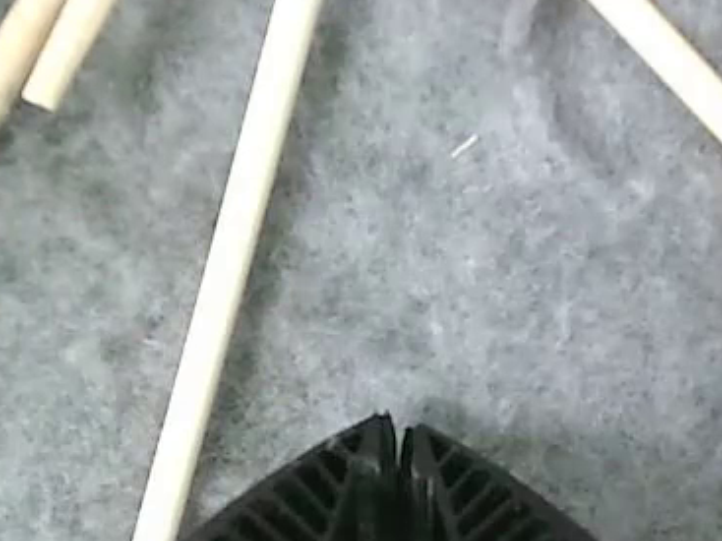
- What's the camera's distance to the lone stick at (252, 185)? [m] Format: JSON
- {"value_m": 0.124}
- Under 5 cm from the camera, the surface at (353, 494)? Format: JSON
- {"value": false}
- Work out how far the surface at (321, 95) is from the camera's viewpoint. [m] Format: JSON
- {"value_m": 0.127}
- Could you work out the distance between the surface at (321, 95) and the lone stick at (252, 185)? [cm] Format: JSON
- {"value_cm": 1.6}
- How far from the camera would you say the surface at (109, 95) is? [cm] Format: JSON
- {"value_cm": 12.8}
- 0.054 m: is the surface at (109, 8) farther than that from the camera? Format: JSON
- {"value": true}
